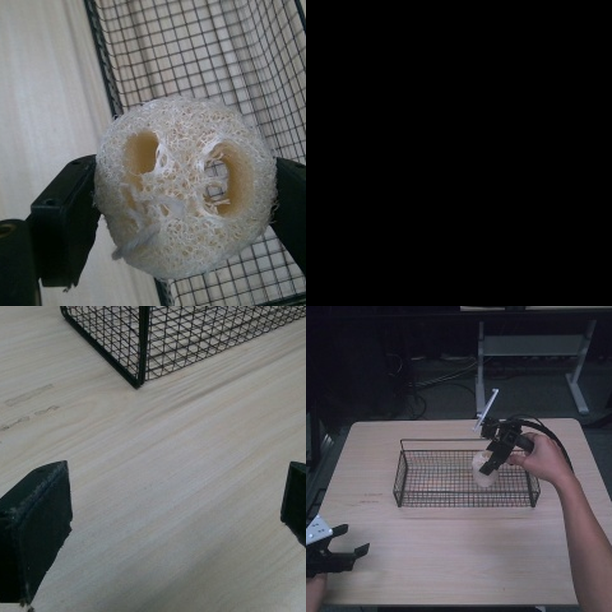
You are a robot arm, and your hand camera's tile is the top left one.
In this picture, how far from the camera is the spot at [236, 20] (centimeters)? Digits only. 27.4
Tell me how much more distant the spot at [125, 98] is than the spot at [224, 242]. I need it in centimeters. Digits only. 18.9
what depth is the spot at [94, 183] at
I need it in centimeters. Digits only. 9.0
